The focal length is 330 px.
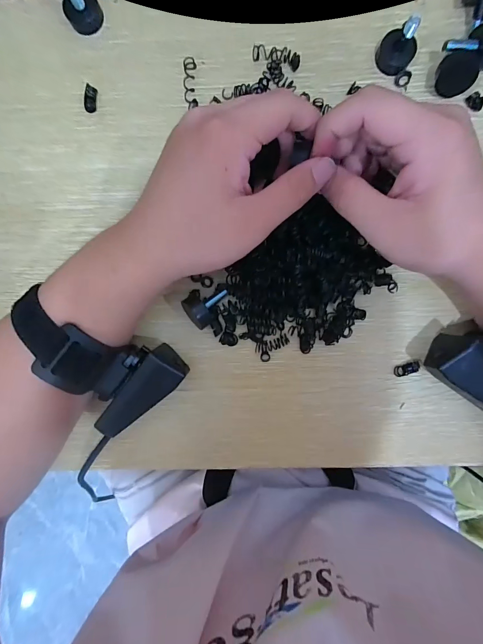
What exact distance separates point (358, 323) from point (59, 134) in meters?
0.264

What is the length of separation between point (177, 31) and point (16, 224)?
7.29 inches

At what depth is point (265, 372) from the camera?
0.828 ft

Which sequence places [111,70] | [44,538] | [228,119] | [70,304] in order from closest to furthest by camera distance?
[228,119], [70,304], [111,70], [44,538]

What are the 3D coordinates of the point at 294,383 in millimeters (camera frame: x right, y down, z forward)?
(41, 47, 252)

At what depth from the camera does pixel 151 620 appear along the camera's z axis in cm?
18.9

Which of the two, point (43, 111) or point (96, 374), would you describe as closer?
point (96, 374)

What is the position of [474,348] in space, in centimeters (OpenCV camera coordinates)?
(14.7, 1.7, 20.6)

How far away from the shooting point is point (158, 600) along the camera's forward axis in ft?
0.659

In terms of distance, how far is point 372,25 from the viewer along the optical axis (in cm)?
23.4

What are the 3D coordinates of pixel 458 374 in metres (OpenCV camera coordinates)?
(0.141, 0.034, 0.213)

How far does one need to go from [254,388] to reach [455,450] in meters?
0.165

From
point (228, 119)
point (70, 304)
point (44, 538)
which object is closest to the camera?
point (228, 119)

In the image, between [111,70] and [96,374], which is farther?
[111,70]

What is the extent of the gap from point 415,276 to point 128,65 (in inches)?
10.36

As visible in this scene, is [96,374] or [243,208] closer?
[243,208]

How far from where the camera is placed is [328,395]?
0.830 ft

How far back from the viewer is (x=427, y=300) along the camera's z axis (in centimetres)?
24.8

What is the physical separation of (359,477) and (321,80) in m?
0.372

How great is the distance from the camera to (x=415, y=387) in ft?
0.825

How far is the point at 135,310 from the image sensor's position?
0.663ft

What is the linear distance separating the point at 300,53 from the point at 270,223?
148mm

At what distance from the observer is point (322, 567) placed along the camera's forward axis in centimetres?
20.2
